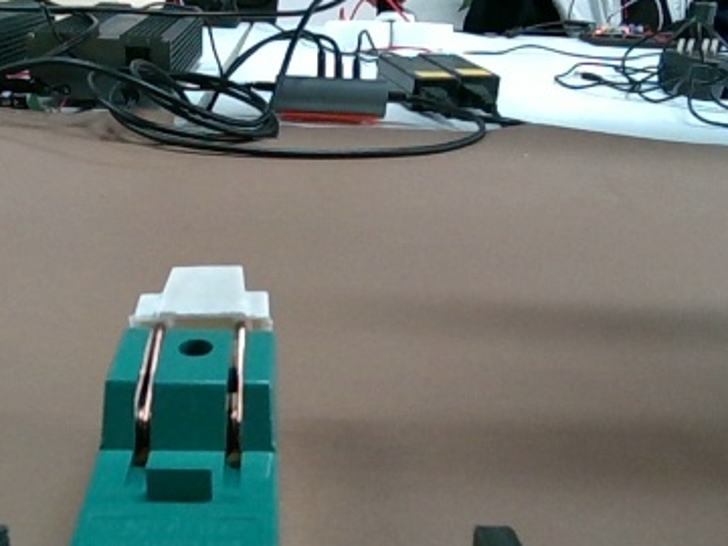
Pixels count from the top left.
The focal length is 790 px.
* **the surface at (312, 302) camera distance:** 34 cm
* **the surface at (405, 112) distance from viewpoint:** 70 cm
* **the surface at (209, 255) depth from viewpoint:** 37 cm
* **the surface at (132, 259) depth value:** 36 cm
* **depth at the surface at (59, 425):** 24 cm
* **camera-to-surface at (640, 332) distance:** 33 cm
